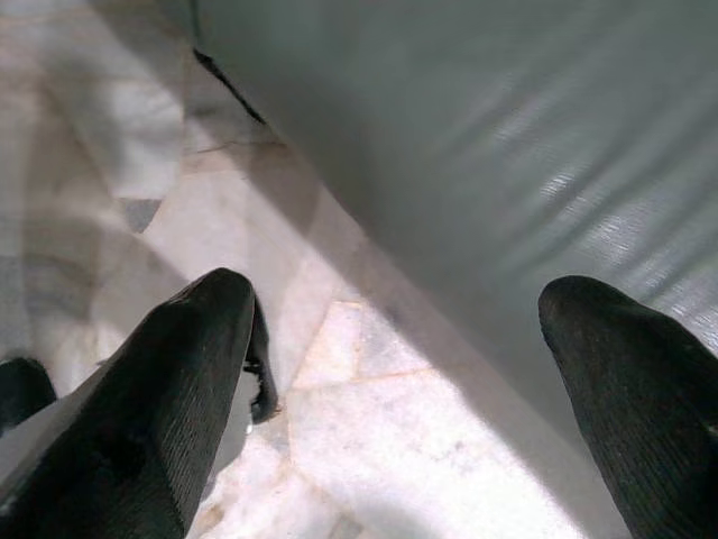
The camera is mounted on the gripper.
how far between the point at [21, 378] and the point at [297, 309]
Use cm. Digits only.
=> 37.1
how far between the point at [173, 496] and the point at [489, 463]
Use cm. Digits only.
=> 65.4
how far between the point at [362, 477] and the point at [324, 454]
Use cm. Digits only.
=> 6.3
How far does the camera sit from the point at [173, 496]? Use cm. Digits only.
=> 6.5
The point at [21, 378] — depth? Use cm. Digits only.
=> 60.0
